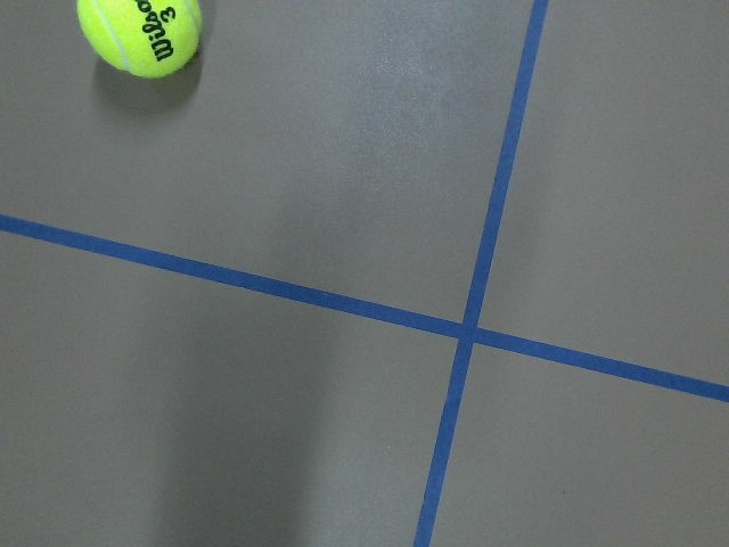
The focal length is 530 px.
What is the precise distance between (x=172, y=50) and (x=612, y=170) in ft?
0.959

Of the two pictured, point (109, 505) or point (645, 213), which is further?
point (645, 213)

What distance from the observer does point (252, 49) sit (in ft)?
1.163

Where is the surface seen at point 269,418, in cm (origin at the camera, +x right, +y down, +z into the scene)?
(-6.1, 9.4, 33.6)

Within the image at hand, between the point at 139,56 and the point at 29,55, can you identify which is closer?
the point at 139,56

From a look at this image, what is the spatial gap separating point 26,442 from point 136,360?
0.084 m

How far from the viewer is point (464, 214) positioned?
35.1 centimetres

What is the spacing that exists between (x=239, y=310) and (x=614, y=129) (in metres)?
0.281

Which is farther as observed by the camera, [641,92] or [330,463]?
[641,92]

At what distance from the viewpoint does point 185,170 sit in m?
0.347

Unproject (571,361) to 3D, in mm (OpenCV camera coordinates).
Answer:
(136, 59, 345)

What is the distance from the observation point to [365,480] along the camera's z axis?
0.335 m

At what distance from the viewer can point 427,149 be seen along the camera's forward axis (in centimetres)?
35.4

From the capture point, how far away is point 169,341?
0.338 m

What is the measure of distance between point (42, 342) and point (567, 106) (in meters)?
0.380

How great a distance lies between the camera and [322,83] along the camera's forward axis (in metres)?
0.355

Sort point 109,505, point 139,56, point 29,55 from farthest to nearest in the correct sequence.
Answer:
point 29,55 > point 109,505 > point 139,56

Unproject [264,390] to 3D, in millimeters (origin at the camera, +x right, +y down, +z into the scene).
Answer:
(-64, 76, 338)

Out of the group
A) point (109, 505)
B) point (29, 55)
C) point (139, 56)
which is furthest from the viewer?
point (29, 55)

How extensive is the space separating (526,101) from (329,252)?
169mm

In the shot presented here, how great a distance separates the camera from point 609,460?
0.341 m

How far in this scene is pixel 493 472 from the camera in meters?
0.338

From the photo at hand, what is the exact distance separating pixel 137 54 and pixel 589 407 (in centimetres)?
35.5
